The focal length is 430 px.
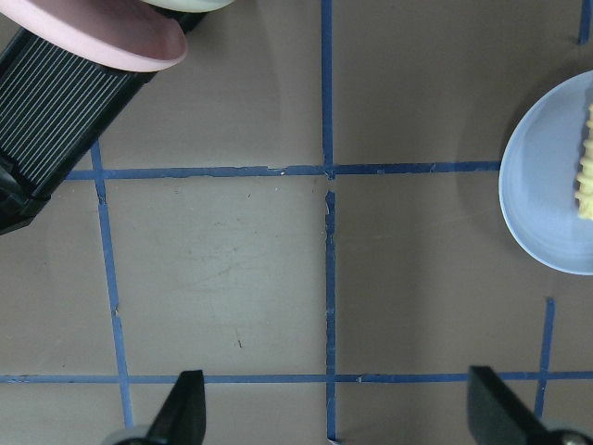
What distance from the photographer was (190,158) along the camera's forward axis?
0.443 meters

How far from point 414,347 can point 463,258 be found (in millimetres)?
115

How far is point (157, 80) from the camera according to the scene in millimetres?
425

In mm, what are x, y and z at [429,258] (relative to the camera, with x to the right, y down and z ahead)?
(140, 36, 461)

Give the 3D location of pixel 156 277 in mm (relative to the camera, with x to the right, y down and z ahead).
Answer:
(-157, 59, 473)

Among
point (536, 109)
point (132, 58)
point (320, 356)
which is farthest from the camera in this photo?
point (320, 356)

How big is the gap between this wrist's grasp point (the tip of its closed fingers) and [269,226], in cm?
30.5

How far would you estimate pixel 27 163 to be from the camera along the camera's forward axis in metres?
0.432

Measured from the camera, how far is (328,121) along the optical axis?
0.432 m

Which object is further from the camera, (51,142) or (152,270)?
(152,270)

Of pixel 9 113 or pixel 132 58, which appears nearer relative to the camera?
pixel 132 58

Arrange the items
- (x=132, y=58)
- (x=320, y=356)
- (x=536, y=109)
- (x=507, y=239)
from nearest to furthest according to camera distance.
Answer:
(x=132, y=58) → (x=536, y=109) → (x=507, y=239) → (x=320, y=356)

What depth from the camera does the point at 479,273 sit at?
46.3 centimetres

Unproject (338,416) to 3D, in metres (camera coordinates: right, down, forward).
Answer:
(0.047, 0.227, 0.506)

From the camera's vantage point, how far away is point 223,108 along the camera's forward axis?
1.413 feet

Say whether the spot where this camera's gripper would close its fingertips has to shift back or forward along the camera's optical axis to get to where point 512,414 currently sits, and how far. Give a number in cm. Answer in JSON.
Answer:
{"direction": "back", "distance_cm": 4.6}

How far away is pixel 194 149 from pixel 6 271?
10.01 inches

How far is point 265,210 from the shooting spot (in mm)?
453

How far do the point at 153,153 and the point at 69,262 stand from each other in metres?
0.157

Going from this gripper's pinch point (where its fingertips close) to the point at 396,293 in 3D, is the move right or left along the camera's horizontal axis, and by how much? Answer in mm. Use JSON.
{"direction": "right", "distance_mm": 94}

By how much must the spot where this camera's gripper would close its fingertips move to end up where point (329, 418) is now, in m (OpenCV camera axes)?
(0.023, 0.172, 0.347)

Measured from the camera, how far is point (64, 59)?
406mm

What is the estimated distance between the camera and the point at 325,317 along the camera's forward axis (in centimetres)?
47.9

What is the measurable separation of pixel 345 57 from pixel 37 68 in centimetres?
29.5

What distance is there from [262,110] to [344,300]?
0.723ft

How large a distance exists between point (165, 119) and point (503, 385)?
39.4 centimetres

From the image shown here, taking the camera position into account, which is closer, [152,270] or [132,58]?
[132,58]
